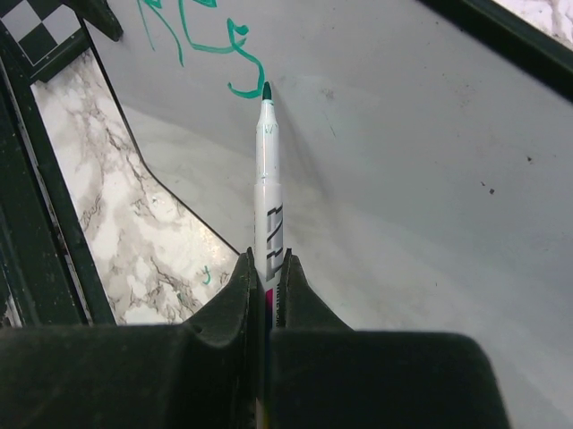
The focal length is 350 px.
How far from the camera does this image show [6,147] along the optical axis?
39.6cm

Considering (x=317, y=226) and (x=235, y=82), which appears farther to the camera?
(x=317, y=226)

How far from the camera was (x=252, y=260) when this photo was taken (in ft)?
0.417

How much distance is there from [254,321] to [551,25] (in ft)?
1.384

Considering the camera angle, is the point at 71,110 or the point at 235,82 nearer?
the point at 235,82

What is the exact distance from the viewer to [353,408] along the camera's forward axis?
0.099 feet

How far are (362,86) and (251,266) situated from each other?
0.068m

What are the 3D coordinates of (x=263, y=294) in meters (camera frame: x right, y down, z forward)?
(-0.007, 0.022, 0.098)

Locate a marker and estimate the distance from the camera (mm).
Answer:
(266, 171), 120 mm

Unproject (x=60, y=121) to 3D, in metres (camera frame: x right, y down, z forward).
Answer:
(-0.256, -0.107, 0.389)

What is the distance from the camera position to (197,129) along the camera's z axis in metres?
0.203

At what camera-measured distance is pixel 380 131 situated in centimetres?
11.0

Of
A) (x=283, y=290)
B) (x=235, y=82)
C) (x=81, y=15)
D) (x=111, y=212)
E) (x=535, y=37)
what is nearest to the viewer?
(x=535, y=37)

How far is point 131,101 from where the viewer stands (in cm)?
24.6

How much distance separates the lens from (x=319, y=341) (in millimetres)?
34

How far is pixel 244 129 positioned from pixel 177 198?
0.721 feet

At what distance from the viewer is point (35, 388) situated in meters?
0.031
